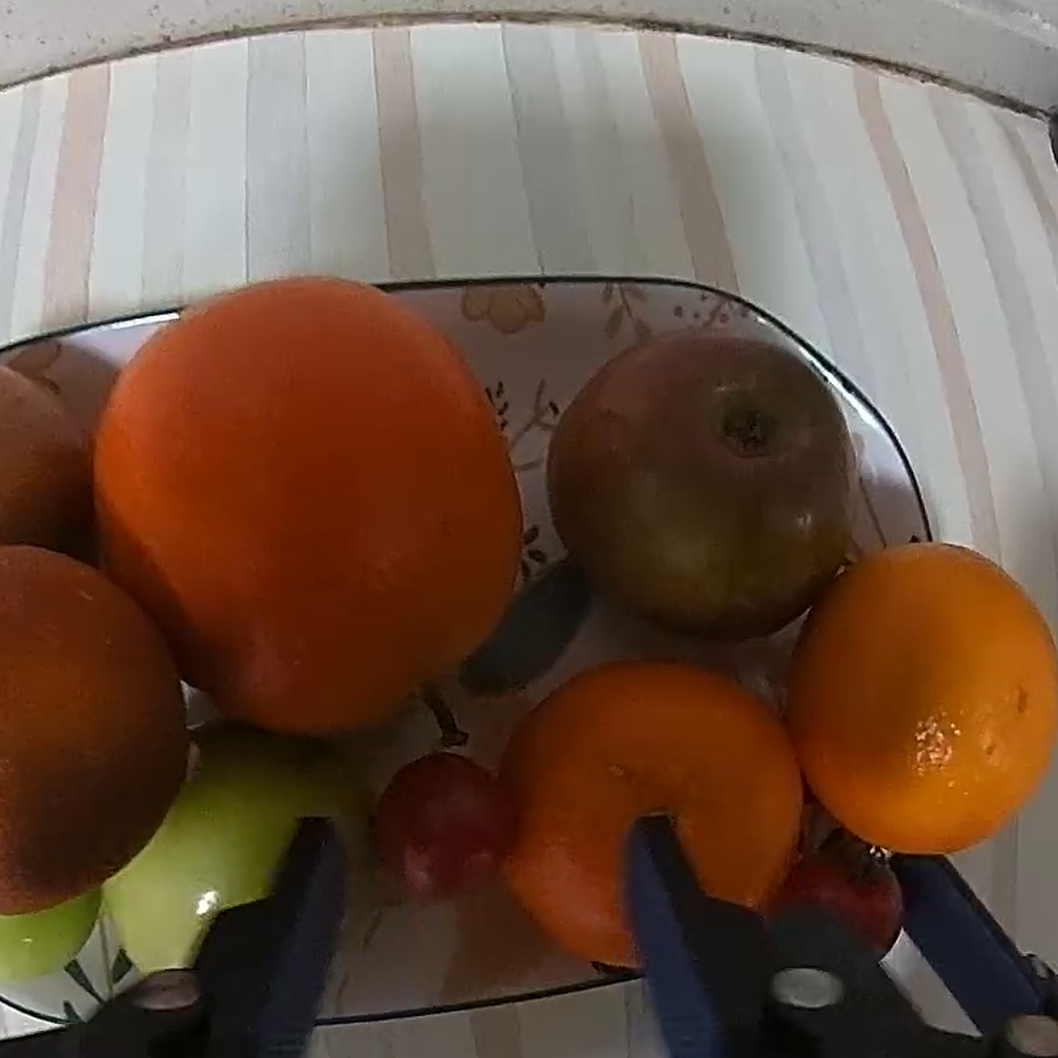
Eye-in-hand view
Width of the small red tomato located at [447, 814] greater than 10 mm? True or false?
true
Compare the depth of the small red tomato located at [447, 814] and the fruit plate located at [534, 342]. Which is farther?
the fruit plate
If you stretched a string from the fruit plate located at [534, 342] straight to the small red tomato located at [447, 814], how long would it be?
10.6 cm
